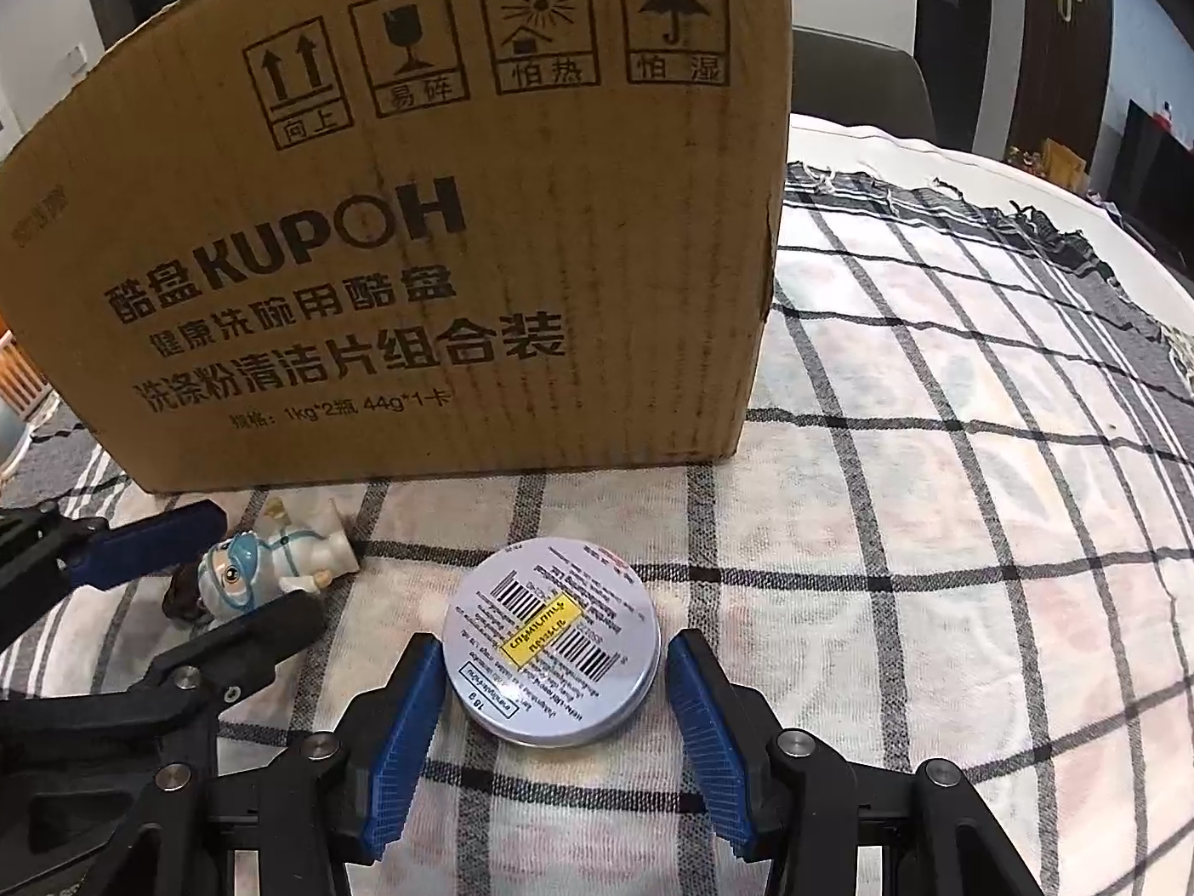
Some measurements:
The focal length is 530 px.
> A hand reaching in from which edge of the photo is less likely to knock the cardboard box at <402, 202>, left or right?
right
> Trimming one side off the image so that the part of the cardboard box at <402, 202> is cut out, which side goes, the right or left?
left
